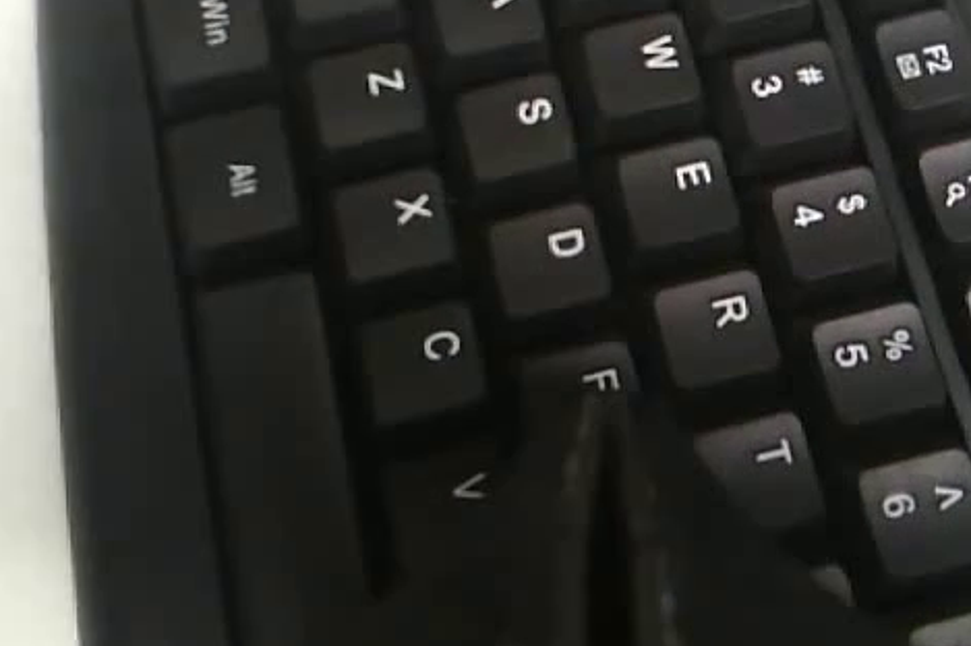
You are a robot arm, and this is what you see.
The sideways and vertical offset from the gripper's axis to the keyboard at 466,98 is 19 millimetres left and 42 millimetres up.
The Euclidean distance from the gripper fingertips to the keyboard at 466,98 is 59 millimetres.
